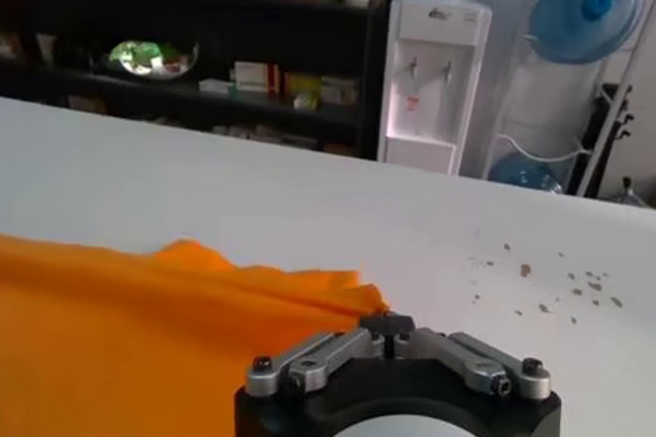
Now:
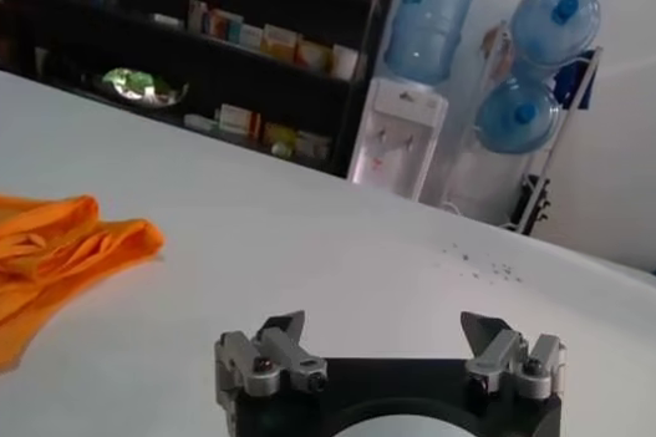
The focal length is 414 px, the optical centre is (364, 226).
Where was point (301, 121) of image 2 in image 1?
[323, 65]
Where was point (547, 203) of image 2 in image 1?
[629, 117]
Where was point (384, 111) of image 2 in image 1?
[411, 38]
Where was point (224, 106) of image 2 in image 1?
[238, 64]
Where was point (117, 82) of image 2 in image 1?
[124, 59]
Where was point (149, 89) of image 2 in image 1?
[157, 60]
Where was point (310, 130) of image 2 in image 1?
[334, 73]
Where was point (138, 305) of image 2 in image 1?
out of view
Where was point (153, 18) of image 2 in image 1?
out of view
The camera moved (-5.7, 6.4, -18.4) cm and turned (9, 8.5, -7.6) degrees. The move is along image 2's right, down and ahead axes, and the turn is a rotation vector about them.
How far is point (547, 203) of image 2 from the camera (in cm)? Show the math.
In image 1: (629, 117)
Lens distortion: small
With the camera's turn undone = (629, 117) rotated by (-9, -8.5, 7.6) degrees = (552, 218)
Disparity in y = 218 - 203 = 15 px
Pixels from centre = 218 - 226 = -8 px
Depth = (focal length * move down - pixels from centre * move ahead) / disparity = (414 * 6.4 - (-8) * (-18.4)) / 15 = (2649.6 - 147.2) / 15 = 2502.4 / 15 = 166.8 cm
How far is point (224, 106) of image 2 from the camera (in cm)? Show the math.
In image 1: (238, 64)
Lens distortion: small
With the camera's turn undone = (238, 64) rotated by (-9, -8.5, 7.6) degrees = (195, 110)
Disparity in x = 195 - 224 = -29 px
Pixels from centre = 195 - 364 = -169 px
Depth = (focal length * move right - pixels from centre * move ahead) / disparity = (414 * (-5.7) - (-169) * (-18.4)) / (-29) = (-2359.8 - 3109.6) / (-29) = -5469.4 / (-29) = 188.6 cm
